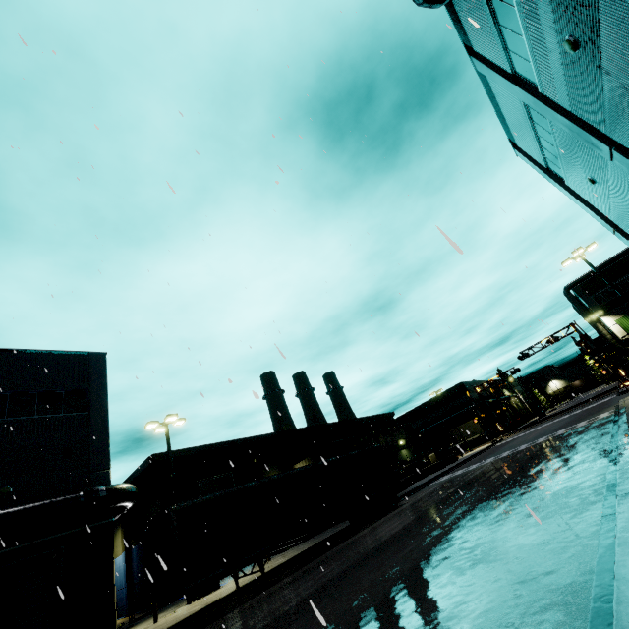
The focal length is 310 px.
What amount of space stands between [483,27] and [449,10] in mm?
1651

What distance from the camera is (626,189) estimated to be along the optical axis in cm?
1184

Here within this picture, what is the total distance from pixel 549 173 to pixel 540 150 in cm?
210

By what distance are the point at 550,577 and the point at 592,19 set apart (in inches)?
429

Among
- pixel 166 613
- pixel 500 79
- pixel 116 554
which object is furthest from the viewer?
pixel 116 554

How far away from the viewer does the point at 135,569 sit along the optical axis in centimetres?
2984

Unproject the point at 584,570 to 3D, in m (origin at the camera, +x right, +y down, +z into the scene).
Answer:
(3.62, 3.43, 4.22)

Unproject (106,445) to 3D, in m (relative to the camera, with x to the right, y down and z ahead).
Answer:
(-11.86, 7.48, 17.94)

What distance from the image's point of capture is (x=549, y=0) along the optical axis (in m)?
7.56

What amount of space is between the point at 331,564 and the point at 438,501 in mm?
6627

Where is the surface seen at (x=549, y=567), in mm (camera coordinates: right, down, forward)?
(3508, 3772, 4688)

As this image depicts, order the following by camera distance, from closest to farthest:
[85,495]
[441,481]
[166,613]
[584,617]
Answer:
[584,617] → [85,495] → [166,613] → [441,481]

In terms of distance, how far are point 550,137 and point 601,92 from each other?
6.72 m

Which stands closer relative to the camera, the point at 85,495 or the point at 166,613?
the point at 85,495

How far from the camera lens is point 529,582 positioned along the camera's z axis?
454 centimetres

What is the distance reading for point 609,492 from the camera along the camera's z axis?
6.37 metres

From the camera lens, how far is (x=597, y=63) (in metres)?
7.90

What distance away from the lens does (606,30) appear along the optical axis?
22.5ft

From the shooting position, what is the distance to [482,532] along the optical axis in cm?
780

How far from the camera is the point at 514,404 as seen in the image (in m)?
75.5

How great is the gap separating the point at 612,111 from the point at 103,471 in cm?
2587

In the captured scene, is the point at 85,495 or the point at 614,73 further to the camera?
the point at 85,495

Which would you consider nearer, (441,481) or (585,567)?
(585,567)
